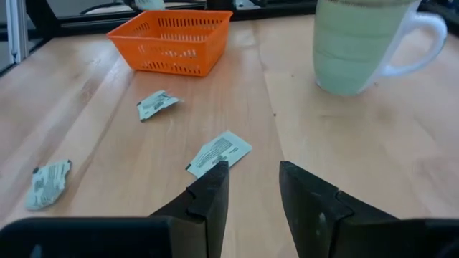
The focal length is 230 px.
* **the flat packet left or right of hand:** left
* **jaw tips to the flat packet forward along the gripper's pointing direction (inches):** 4
